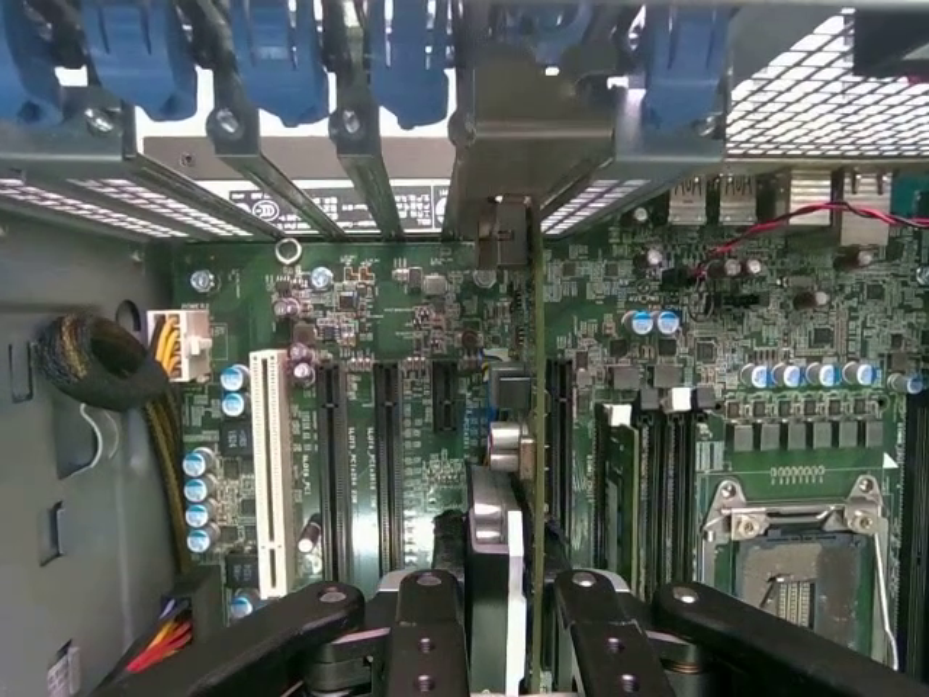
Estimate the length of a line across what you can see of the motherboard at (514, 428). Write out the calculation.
Real size ≈ 27.3 cm
Edge pixels: (184, 414), (903, 445)
Size in the image = sqrt((903 - 184)^2 + (445 - 414)^2) = 720 px
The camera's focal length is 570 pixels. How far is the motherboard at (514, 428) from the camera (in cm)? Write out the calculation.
Depth = focal length * real size / size in the image = 570 * 27.3 / 720 = 21.6 cm
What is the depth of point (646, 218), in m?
0.20
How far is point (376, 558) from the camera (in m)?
0.21
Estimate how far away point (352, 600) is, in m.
0.10
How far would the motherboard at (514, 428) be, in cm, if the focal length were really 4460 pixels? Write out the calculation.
Depth = focal length * real size / size in the image = 4460 * 27.3 / 720 = 169.1 cm
